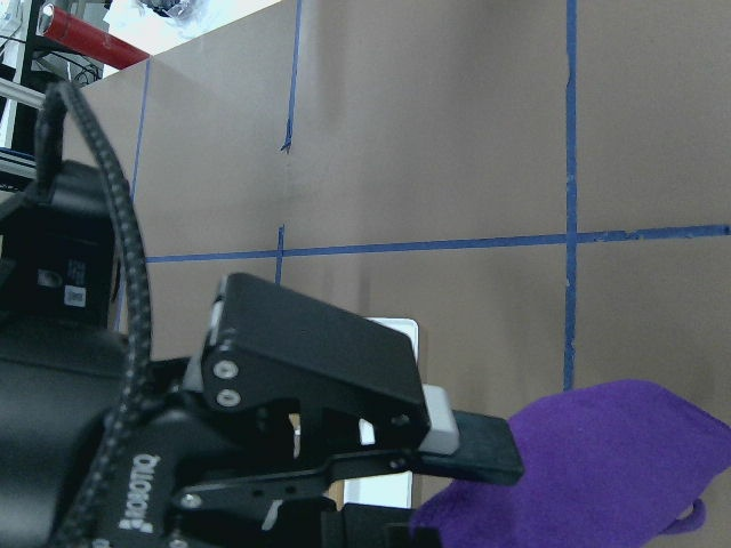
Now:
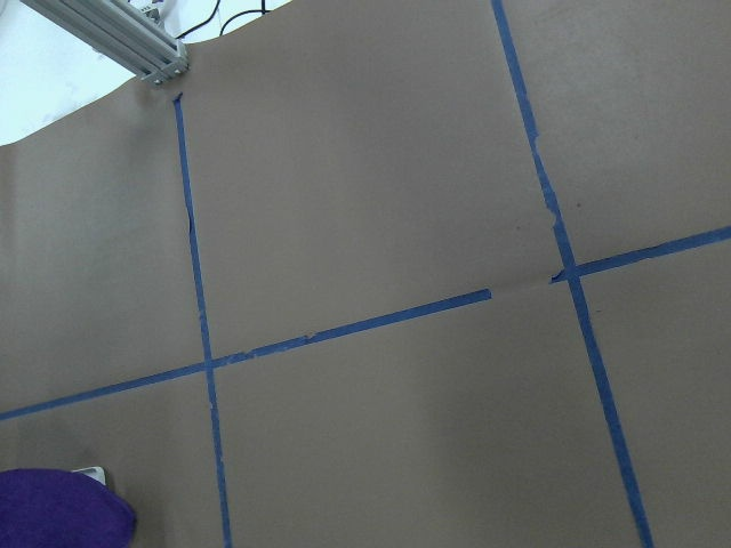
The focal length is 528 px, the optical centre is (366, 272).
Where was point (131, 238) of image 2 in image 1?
[486, 87]
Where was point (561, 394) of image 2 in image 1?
out of view
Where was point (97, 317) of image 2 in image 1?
[430, 170]
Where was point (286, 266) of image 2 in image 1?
[708, 138]
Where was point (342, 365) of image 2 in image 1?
out of view
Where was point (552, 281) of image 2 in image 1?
out of view
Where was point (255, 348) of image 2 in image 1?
[642, 230]
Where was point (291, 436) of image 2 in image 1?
[680, 337]
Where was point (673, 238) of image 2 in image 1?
out of view
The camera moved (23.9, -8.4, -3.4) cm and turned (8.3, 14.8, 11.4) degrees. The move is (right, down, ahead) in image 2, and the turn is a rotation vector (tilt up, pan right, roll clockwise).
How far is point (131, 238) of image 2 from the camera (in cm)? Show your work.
Same point in image 1: (486, 87)
Lens distortion: small
With the camera's turn undone = (486, 87) rotated by (-8.3, -14.8, -11.4) degrees = (317, 166)
Disparity in x = 317 − 131 = 186 px
Pixels from centre = 317 − 366 = -49 px
Depth = (focal length × move right − pixels from centre × move ahead) / disparity = (528 × 23.9 − (-49) × (-3.4)) / 186 = (12619.2 − 166.6) / 186 = 12452.6 / 186 = 66.9 cm
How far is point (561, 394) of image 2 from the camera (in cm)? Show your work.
Same point in image 1: out of view, so can't triangulate
Estimated depth ≈ 44.8 cm
